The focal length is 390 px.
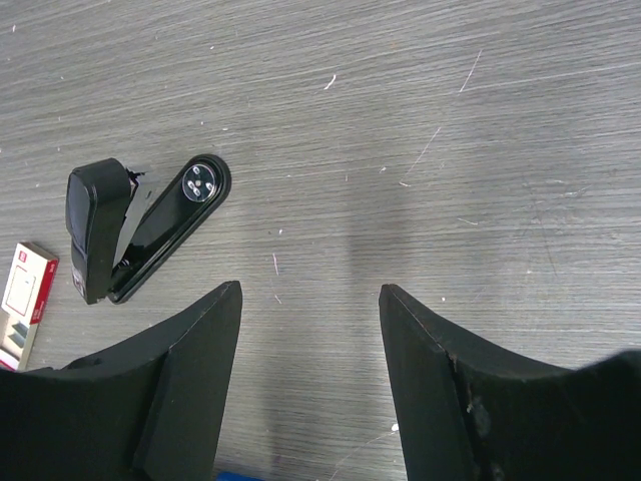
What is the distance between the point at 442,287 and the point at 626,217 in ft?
0.369

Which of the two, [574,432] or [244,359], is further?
[244,359]

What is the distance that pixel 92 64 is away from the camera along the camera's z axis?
34.0 cm

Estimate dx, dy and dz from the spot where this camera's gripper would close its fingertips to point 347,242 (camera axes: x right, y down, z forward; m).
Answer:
(0.025, -0.020, 0.130)

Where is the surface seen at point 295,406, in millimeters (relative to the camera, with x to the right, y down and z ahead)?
(-15, 123, 299)

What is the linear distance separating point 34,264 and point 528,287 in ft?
1.335

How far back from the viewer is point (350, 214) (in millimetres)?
278

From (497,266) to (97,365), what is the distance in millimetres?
238

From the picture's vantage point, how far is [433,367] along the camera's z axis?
0.278ft

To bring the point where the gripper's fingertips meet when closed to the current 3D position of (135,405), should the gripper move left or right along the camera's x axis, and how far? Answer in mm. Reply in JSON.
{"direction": "left", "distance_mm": 27}

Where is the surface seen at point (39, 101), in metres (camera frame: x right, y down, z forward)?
(-0.255, -0.133, 0.361)

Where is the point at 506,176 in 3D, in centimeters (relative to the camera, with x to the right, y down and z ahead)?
(12.0, -4.3, 24.6)

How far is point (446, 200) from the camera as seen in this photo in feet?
0.846

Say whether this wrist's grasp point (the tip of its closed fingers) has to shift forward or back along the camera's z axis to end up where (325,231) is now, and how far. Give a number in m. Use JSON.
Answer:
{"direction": "forward", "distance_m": 0.135}

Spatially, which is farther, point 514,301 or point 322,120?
point 322,120

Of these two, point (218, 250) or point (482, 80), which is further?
point (218, 250)

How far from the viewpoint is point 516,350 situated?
250 millimetres

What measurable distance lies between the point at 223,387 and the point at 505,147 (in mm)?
218

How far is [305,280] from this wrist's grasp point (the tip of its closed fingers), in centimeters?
14.2

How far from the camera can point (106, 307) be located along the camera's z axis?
1.148ft

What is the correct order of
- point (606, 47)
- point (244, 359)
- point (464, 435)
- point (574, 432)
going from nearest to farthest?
point (574, 432) < point (464, 435) < point (606, 47) < point (244, 359)

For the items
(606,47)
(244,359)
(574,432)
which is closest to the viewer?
(574,432)

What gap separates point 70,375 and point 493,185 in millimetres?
248

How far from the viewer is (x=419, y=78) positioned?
0.259 m

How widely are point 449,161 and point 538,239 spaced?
74mm

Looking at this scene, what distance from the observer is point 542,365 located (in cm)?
7.5

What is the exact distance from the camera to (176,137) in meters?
0.318
